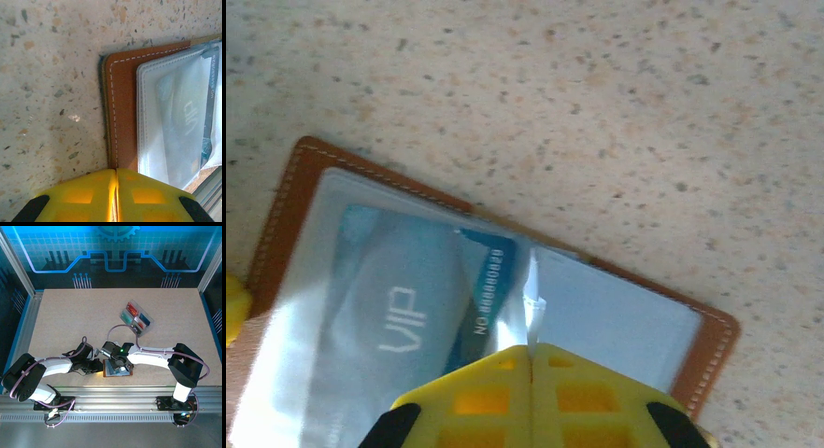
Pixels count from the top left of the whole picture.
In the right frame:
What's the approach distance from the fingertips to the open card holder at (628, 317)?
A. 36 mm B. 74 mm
A
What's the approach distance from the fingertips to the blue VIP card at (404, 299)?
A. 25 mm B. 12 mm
A
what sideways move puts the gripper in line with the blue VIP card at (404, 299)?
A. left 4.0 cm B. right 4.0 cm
A
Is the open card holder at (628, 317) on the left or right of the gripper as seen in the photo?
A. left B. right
B
